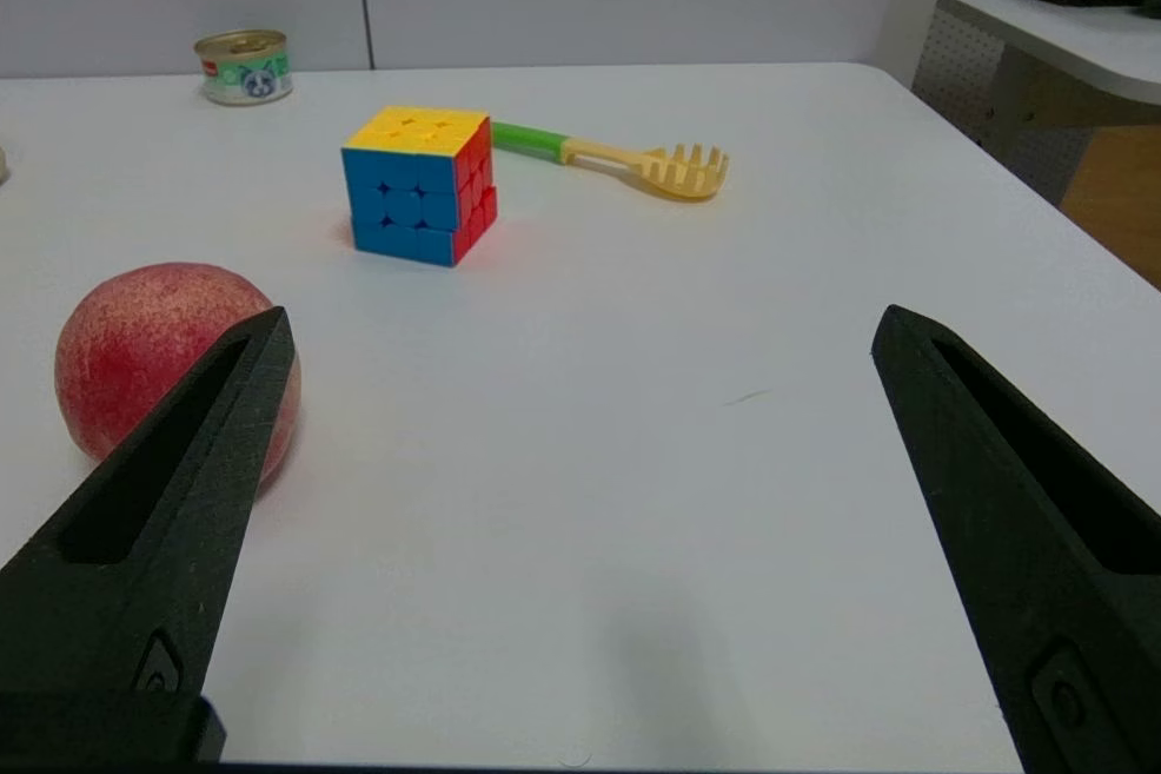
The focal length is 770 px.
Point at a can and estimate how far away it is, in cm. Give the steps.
Location: (244, 57)
Edge pixels: (204, 73), (288, 61)
Size in pixels = √((288 - 204)² + (73 - 61)²) = 85 px
Real size ≈ 5.9 cm
Depth = focal length · real size / size in pixels = 770 · 5.9 / 85 = 53.4 cm
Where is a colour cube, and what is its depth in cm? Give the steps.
Location: (417, 157)
Edge pixels: (419, 108), (419, 260)
Size in pixels = 260 - 108 = 152 px
Real size ≈ 7.3 cm
Depth = focal length · real size / size in pixels = 770 · 7.3 / 152 = 37.0 cm
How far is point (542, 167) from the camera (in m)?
0.456
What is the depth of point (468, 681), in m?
0.200
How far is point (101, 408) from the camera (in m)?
0.218
